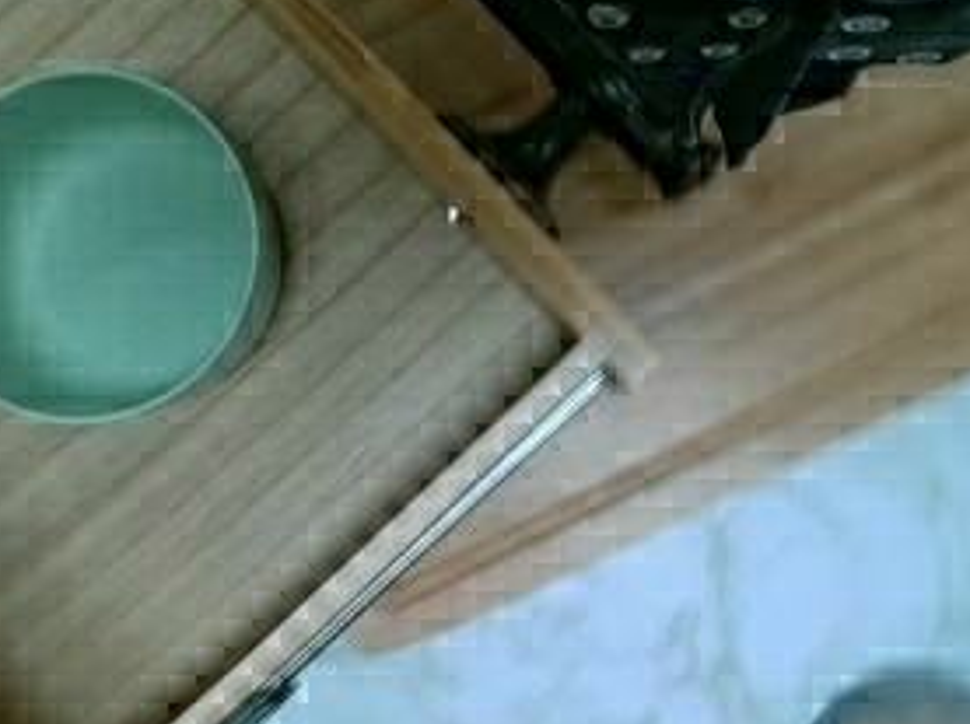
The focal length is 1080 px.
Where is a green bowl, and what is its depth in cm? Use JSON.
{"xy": [96, 232], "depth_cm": 39.0}
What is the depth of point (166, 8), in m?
0.403
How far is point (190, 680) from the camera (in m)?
0.388
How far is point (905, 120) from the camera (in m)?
0.400
